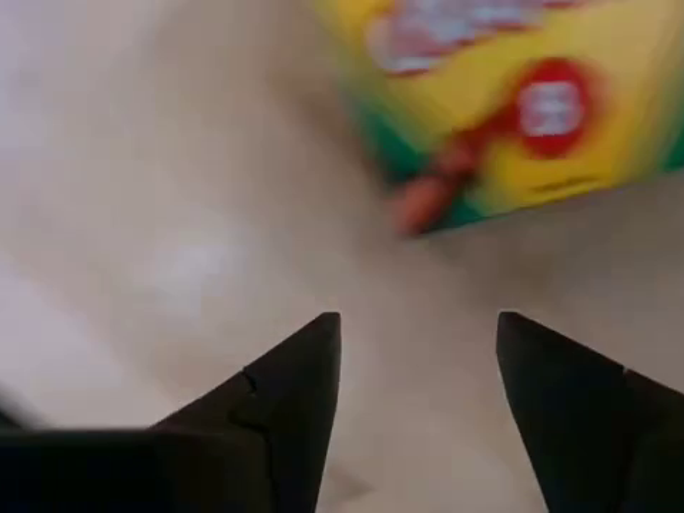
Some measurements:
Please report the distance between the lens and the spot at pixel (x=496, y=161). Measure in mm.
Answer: about 91 millimeters
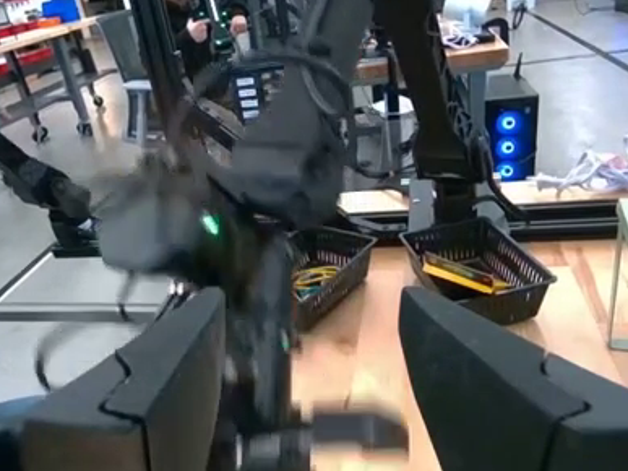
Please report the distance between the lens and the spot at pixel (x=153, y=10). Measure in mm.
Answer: about 647 millimeters
